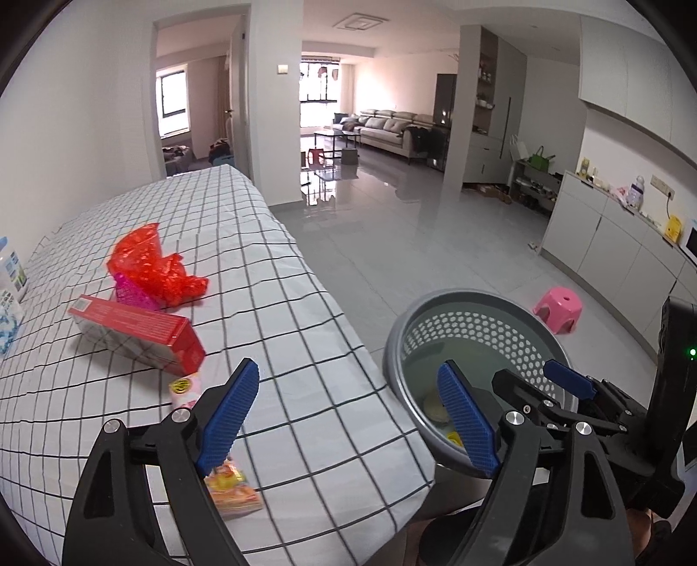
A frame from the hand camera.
Question: When you look at this photo, can you tell me which of the two, the surface at (x=177, y=225) or the surface at (x=332, y=263), is positioned farther away from the camera that took it?
Answer: surface at (x=332, y=263)

Question: When you look at this photo, can you tell me which of the two, the surface at (x=390, y=199) or the surface at (x=413, y=249), is positioned farther away from the camera that took it?
Answer: surface at (x=390, y=199)

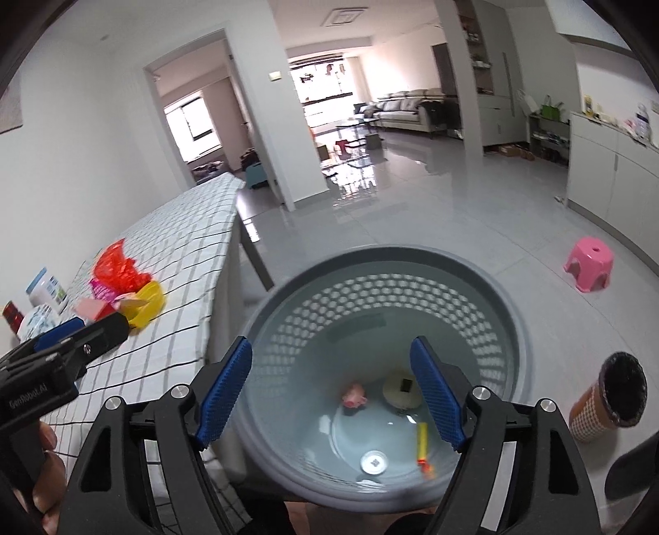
Question: When you look at this photo, can you tell me which of the two, the surface at (x=324, y=444) or the surface at (x=517, y=170), is positioned farther away from the camera that took it?
Answer: surface at (x=517, y=170)

Question: When you look at this photo, can you tell me which of the two, the surface at (x=289, y=479) or the surface at (x=392, y=157), is positioned farther away from the camera that took it?
Answer: surface at (x=392, y=157)

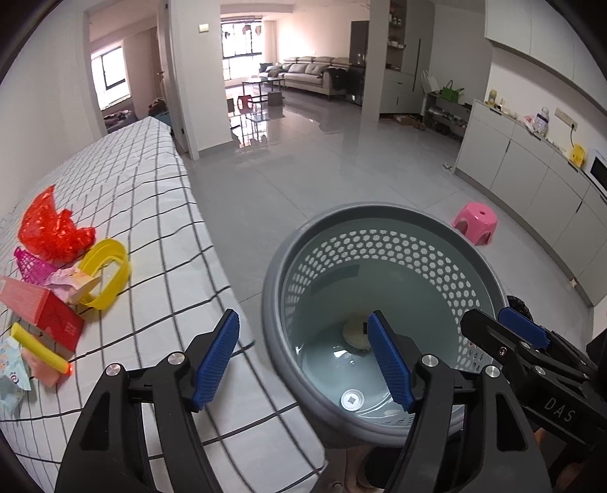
Question: When you look at this photo, can you tell me which of the two, the surface at (x=242, y=135) or the surface at (x=189, y=252), is positioned farther away from the camera that took it?
Answer: surface at (x=242, y=135)

Question: When you look at this photo, can you tell me which of the two, the surface at (x=292, y=100) or the surface at (x=361, y=409), is positioned farther away from the camera that took it?
Answer: surface at (x=292, y=100)

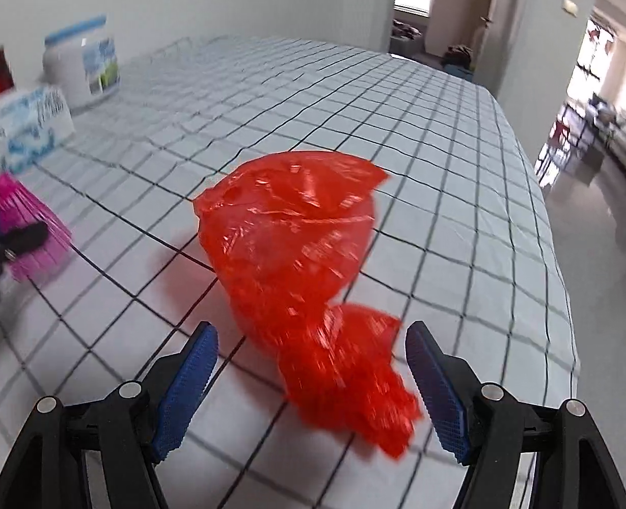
Question: When you look at this photo, can you tell me which of the two, the surface at (x=374, y=278) or the surface at (x=124, y=86), is positioned farther away from the camera that took it?
Answer: surface at (x=124, y=86)

Question: When you look at this photo, can you tell me which of the two, the surface at (x=201, y=252) or the surface at (x=180, y=0), is positioned farther away from the camera that took it?
Answer: surface at (x=180, y=0)

